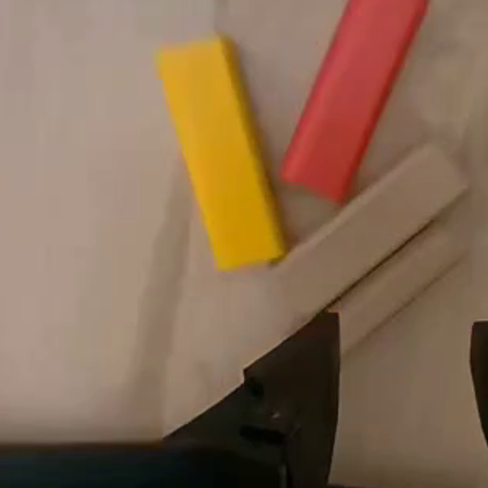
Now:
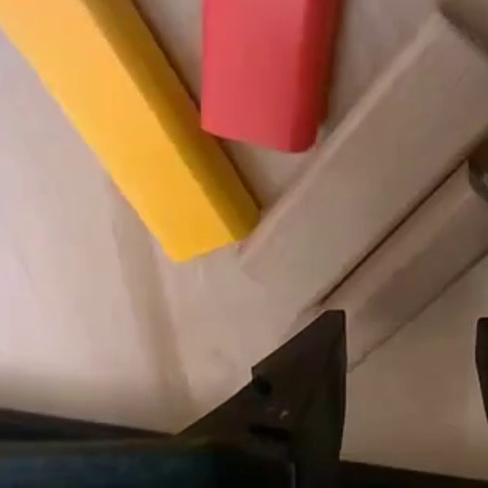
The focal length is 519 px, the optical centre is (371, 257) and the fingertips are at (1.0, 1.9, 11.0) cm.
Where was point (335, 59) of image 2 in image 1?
[359, 159]
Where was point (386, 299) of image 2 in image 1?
[366, 310]
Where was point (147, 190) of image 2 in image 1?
[222, 212]
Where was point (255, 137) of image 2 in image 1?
[314, 188]
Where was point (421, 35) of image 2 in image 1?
[419, 151]
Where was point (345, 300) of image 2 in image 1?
[339, 309]
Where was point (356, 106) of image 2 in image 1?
[379, 180]
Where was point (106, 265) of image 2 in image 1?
[132, 279]
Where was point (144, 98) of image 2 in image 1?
[247, 153]
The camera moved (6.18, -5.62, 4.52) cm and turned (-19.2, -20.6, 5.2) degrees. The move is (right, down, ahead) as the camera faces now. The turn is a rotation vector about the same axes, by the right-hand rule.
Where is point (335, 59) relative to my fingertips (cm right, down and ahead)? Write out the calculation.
Match in image 1: (359, 159)
Lens distortion: small
Corrected for the turn = (359, 159) rotated by (19.2, 20.6, -5.2) degrees = (546, -64)
Shift in x = 546 − 335 = 211 px
Pixels from centre = 546 − 371 = 175 px
Depth = (focal length × move right − pixels from centre × move ahead) ÷ shift = (519 × 6.18 − 175 × 4.52) ÷ 211 = (3207.42 − 791) ÷ 211 = 2416.42 ÷ 211 = 11.5 cm
Right of the camera = (x − centre x) × depth ÷ focal length = (335 − 371) × 11.5 ÷ 519 = -0.8 cm
Down from the camera = (y − centre y) × depth ÷ focal length = (59 − 257) × 11.5 ÷ 519 = -4.4 cm
From the fingertips = (right, down, depth) − fingertips = (-0.8, -4.4, 11.5) − (1.0, 1.9, 11.0) = (-1.8, -6.3, 0.5) cm
Between the fingers? no
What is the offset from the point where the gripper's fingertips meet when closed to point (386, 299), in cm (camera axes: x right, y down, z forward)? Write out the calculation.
Match in image 1: (366, 310)
Lens distortion: small
Corrected for the turn = (366, 310) rotated by (19.2, 20.6, -5.2) degrees = (561, 121)
Shift in y = 121 − 299 = -178 px
Pixels from centre = 121 − 257 = -136 px
Depth = (focal length × move down − pixels from centre × move ahead) ÷ shift = (519 × (-5.62) − (-136) × 4.52) ÷ (-178) = (-2916.78 − (-614.72)) ÷ (-178) = -2302.06 ÷ (-178) = 12.9 cm
Right of the camera = (x − centre x) × depth ÷ focal length = (386 − 371) × 12.9 ÷ 519 = 0.4 cm
Down from the camera = (y − centre y) × depth ÷ focal length = (299 − 257) × 12.9 ÷ 519 = 1.0 cm
From the fingertips = (right, down, depth) − fingertips = (0.4, 1.0, 12.9) − (1.0, 1.9, 11.0) = (-0.6, -0.9, 1.9) cm
Between the fingers? no
